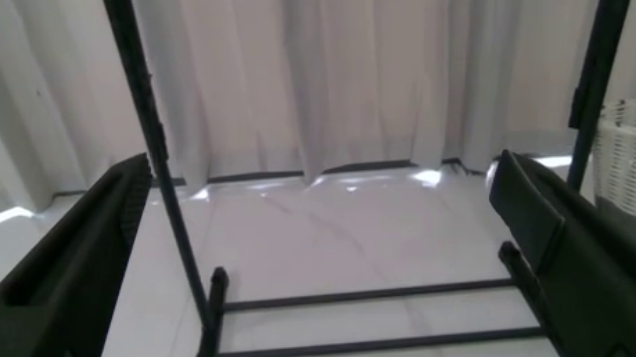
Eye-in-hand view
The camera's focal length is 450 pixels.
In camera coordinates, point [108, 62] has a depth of 1.3 m.
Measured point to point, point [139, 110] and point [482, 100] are 1.0 m apart.
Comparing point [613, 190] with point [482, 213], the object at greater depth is point [482, 213].
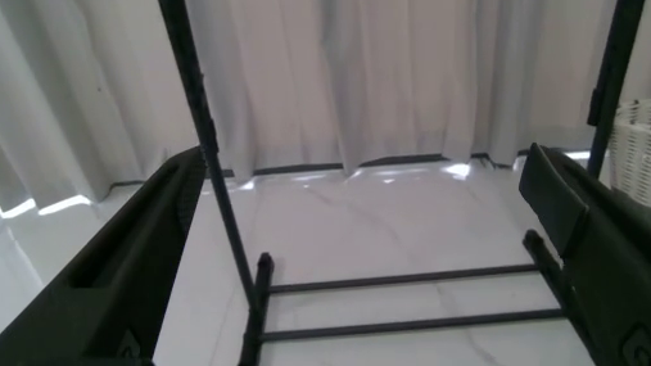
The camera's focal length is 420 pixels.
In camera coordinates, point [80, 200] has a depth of 1.5 m.
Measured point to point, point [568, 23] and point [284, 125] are 0.9 m apart.
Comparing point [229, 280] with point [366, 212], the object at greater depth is point [366, 212].
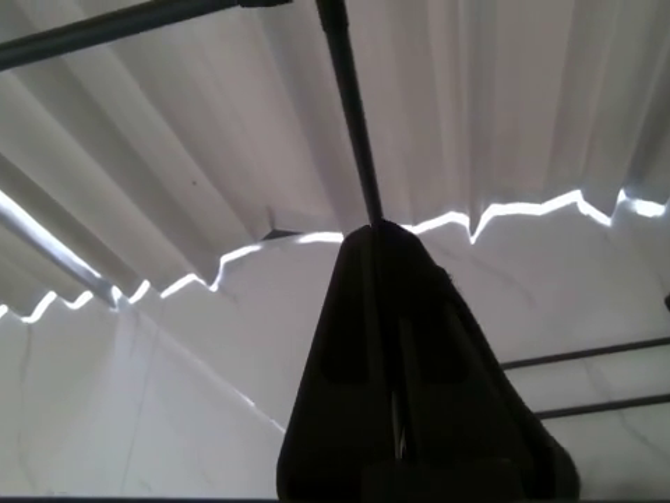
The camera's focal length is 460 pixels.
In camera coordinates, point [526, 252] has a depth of 1.4 m.
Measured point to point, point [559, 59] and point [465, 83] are 0.2 m apart.
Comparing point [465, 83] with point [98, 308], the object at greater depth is point [98, 308].
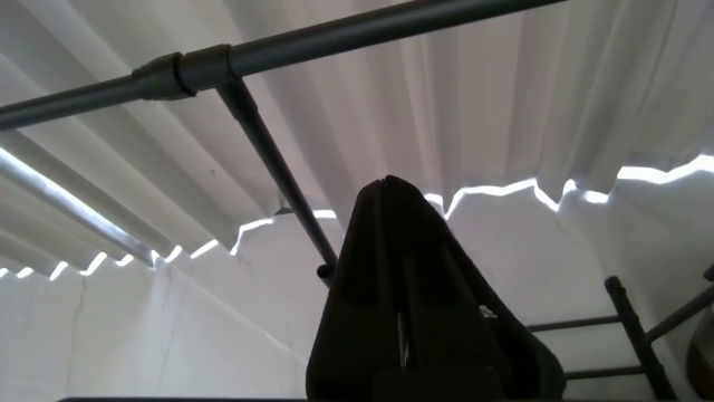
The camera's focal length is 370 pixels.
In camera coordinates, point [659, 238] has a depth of 1.2 m.
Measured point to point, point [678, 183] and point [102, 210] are 2.1 m apart.
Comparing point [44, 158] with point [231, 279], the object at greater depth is point [231, 279].
